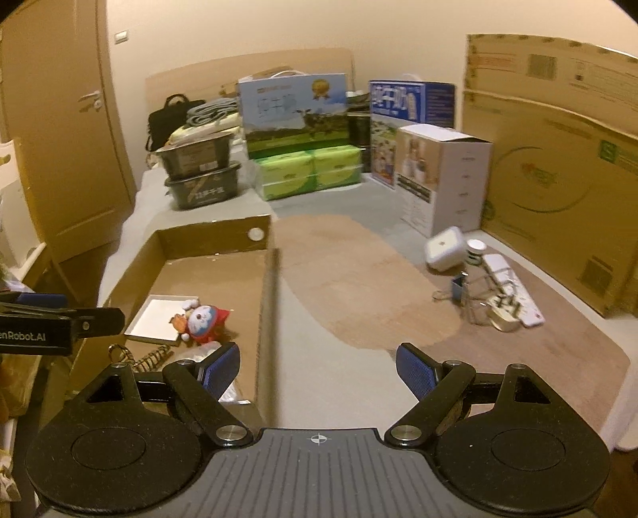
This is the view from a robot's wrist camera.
> Depth estimate for pixel (117, 304), please.
33.3 cm
> Quick one: depth of the white power strip seen at (510, 289)?
36.5 cm
> how far away is pixel (492, 320) from the camera in this shot
33.6 cm
